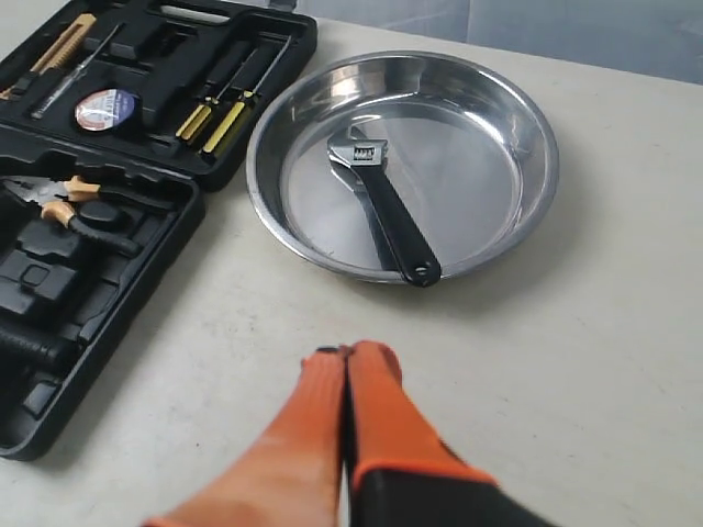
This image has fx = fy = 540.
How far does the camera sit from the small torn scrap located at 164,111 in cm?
I can't tell, because I don't see any small torn scrap.
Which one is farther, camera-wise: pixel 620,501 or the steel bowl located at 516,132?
the steel bowl located at 516,132
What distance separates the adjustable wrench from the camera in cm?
39.3 cm
